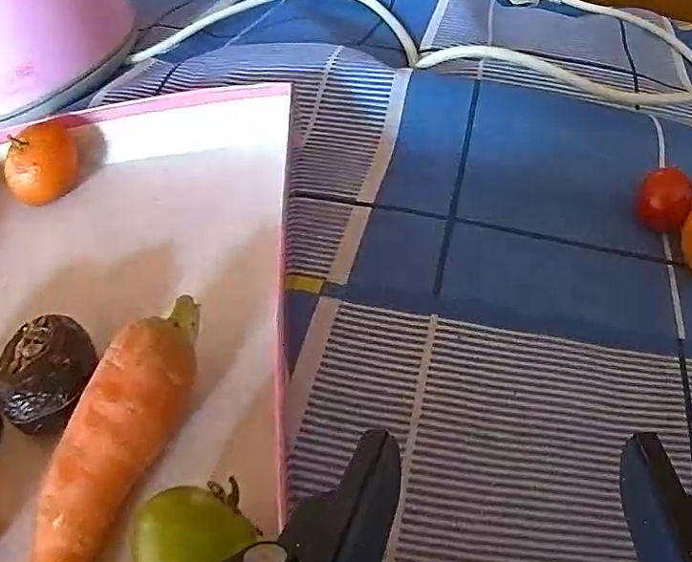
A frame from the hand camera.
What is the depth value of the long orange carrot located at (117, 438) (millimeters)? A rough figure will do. 151
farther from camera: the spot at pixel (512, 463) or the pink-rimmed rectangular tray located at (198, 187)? pink-rimmed rectangular tray located at (198, 187)
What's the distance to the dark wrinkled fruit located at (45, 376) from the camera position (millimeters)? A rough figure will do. 168
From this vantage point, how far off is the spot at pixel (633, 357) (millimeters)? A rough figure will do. 187
